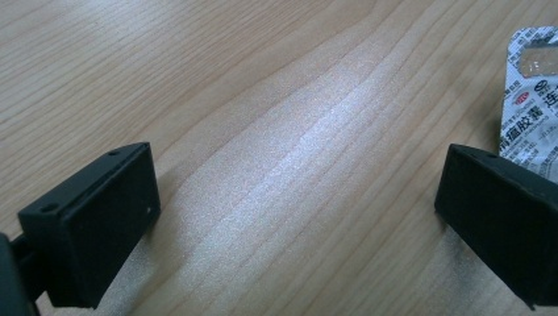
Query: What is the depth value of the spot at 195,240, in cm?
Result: 9.3 cm
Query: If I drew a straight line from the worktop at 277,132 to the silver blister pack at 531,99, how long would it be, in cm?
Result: 8.8 cm
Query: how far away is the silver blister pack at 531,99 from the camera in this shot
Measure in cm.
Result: 9.7 cm
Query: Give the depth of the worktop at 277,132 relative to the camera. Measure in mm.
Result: 108 mm
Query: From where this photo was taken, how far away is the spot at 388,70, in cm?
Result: 12.0 cm
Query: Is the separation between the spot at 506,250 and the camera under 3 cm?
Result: no
